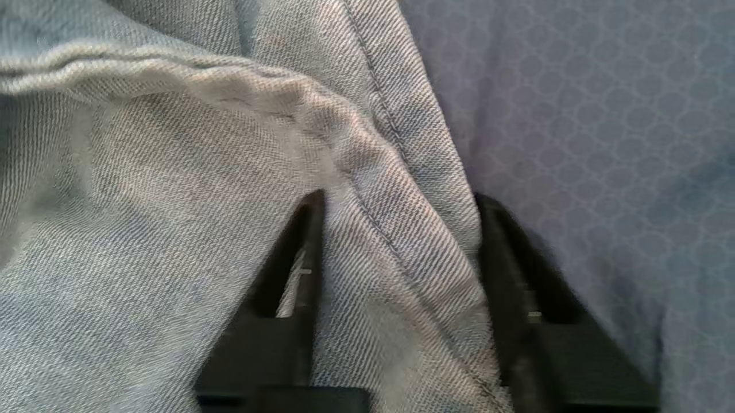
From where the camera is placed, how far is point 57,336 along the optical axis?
10.9 cm
